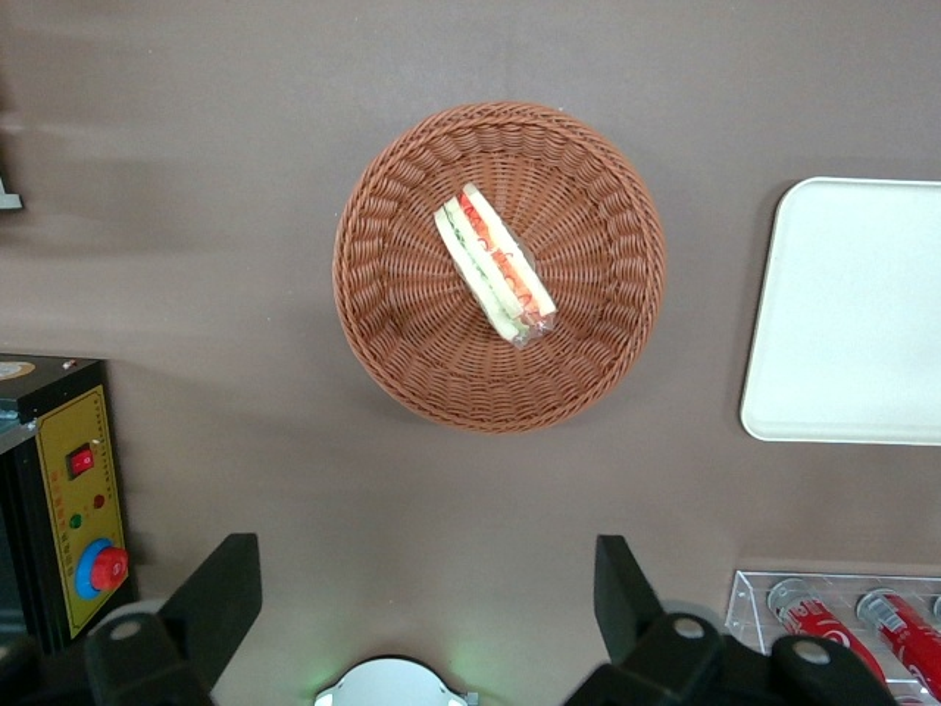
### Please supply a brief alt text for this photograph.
Overhead robot view of food and containers

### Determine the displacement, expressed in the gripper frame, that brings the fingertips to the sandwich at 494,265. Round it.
Right: 0.03m, up: 0.08m and forward: 0.31m

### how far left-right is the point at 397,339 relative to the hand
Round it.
Left: 0.06m

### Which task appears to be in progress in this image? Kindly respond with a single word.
Grasping

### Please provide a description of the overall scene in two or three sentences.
A wrapped sandwich lies in a round woven basket on a plain greyish-brown surface, with a pale rectangular tray to the right. At the left is a black machine with a yellow control panel, and at the lower right a clear container holds red cans. Dark gripper fingers and a white rounded object appear along the bottom edge.

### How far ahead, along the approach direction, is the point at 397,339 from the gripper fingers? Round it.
Approximately 0.40m

